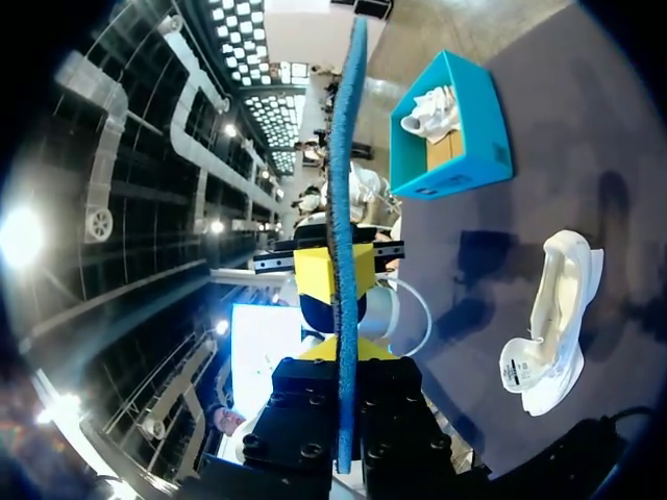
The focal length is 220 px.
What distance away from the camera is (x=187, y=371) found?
4.278 metres

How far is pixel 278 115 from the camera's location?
19.740 feet

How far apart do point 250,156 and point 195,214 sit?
2.960 meters

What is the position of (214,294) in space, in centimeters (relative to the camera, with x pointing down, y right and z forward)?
(121.7, -428.8, 600.2)

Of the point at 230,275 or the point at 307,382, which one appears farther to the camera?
the point at 230,275

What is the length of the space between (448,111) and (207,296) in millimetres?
7156

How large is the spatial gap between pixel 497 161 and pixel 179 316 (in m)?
6.550

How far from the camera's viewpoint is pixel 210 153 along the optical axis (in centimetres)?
491.5

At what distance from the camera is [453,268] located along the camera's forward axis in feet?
1.807

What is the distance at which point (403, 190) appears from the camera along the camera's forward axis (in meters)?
0.586

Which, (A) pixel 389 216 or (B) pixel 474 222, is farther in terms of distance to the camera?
(A) pixel 389 216

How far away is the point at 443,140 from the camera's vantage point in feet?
1.834

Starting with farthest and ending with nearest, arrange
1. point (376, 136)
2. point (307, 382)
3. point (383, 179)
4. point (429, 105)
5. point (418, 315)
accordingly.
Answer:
point (376, 136)
point (383, 179)
point (418, 315)
point (429, 105)
point (307, 382)

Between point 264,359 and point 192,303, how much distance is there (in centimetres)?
496.3

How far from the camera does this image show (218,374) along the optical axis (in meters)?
5.340

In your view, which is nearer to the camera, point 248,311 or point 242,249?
point 248,311

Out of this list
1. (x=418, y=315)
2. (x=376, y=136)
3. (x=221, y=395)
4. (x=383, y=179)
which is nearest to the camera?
(x=418, y=315)

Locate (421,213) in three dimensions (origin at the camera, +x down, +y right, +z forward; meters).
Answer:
(-0.153, 0.258, 0.736)

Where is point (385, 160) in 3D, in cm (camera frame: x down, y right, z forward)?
(-154.2, 59.3, 328.5)

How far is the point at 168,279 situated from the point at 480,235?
606.7 centimetres

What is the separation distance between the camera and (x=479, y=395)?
0.369m

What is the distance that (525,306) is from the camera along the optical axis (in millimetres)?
303

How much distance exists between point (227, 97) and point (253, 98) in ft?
3.125
